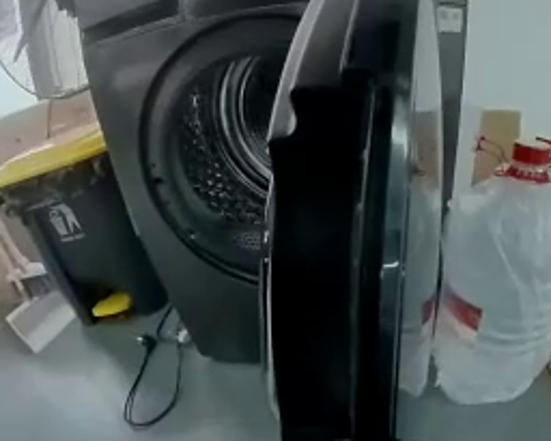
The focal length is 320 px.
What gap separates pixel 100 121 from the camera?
61.6 cm

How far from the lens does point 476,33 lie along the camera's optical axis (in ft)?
3.313

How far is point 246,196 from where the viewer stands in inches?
26.60

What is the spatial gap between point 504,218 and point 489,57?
0.963 m

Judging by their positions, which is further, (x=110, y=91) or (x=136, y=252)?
(x=136, y=252)

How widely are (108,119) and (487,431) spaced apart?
38.43 inches

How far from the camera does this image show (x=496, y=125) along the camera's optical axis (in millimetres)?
1082

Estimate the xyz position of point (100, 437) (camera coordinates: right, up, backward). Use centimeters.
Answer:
(-48.6, -51.5, -72.6)

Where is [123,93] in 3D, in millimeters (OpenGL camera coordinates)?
(-265, 219, -574)

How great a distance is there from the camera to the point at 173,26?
1.644 ft

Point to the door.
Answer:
(354, 179)

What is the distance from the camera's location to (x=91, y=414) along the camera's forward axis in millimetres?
794

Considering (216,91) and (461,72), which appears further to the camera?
(216,91)

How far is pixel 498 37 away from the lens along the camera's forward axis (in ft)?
3.251

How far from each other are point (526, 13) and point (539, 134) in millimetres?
492

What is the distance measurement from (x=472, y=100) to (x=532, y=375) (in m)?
1.043

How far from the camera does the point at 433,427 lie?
0.544 metres

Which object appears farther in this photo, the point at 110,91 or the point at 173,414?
the point at 173,414
